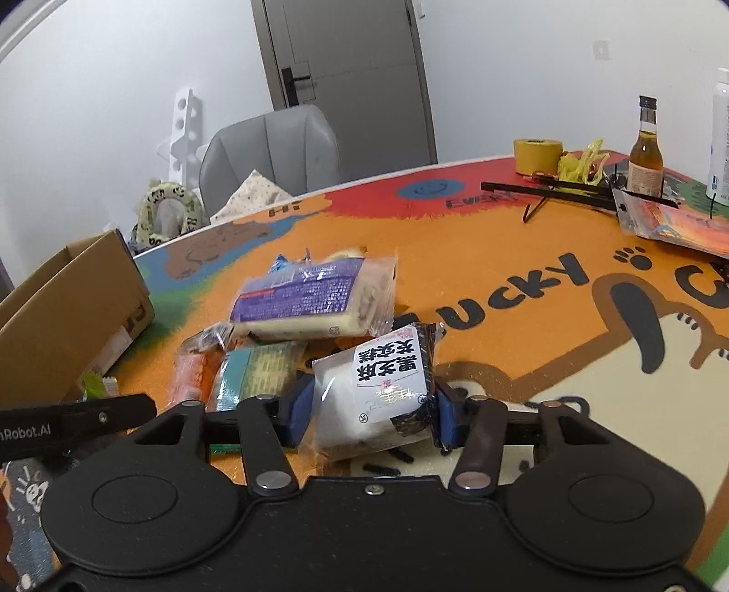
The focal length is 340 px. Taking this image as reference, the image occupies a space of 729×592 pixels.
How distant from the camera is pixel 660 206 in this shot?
0.914 ft

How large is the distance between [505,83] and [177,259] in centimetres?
122.1

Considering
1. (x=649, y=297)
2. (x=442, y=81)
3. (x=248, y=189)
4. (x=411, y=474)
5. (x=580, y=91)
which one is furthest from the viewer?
(x=442, y=81)

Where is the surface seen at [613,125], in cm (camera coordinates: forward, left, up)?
(62.6, -61.3, 44.7)

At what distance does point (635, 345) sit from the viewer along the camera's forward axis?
0.170 metres

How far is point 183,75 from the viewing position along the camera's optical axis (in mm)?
1375

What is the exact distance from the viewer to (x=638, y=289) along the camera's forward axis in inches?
8.30

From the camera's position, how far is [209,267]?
1.245 feet

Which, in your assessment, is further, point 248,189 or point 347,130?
point 347,130

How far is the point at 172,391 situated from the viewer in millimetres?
182

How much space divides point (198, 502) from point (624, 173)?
55.5 cm

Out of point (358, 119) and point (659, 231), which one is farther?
point (358, 119)

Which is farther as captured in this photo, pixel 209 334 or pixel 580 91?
pixel 580 91

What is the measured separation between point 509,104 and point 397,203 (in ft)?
3.244

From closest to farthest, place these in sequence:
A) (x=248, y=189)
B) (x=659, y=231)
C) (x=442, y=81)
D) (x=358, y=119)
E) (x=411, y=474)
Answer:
(x=411, y=474) → (x=659, y=231) → (x=248, y=189) → (x=442, y=81) → (x=358, y=119)

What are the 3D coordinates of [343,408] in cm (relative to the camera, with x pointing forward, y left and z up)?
(12.5, 1.2, -4.1)

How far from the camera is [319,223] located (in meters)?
0.424

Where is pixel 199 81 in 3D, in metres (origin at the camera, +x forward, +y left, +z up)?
(1.425, 0.973, 1.222)

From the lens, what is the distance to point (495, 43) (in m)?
0.942

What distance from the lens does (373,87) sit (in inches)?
66.33

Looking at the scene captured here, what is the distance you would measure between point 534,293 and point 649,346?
3.83 inches

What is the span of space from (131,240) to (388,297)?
198.9 cm

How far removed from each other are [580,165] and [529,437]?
1.388 feet
